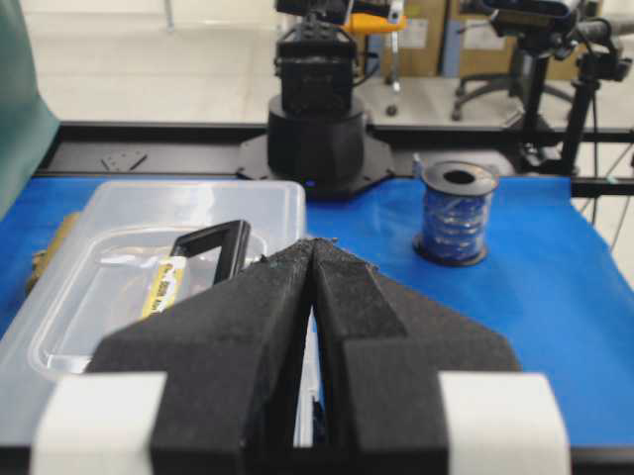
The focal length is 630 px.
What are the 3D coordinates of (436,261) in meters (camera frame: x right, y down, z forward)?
(0.123, 0.026, 0.593)

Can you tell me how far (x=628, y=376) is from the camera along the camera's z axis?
0.288 ft

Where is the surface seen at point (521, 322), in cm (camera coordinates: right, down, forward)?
(3.8, 1.6, 11.1)

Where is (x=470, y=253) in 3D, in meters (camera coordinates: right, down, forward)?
(0.154, 0.019, 0.590)

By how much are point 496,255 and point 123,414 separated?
0.592 m

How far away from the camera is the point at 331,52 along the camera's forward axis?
0.636m

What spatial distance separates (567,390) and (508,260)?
52.9 centimetres

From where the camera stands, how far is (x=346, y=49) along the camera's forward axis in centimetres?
63.3

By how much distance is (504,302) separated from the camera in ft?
0.388

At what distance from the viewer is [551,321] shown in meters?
0.102

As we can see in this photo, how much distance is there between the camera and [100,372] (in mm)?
60

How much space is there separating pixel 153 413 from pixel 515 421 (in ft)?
0.103

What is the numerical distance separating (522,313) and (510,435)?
0.061 m

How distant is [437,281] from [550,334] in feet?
1.559

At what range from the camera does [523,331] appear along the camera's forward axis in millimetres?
110

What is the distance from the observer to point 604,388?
0.087 meters

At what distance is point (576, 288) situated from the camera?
21.88 inches

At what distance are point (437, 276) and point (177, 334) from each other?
525mm
